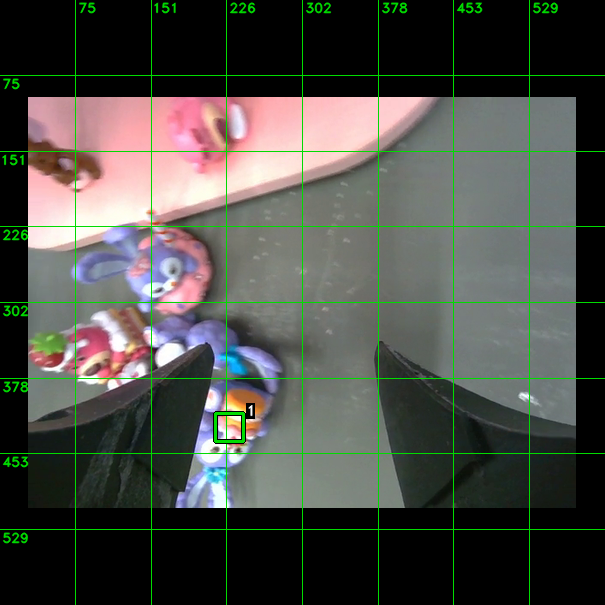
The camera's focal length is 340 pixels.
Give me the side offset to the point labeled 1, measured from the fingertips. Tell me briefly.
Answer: For the point labeled 1: 0.038 m left.
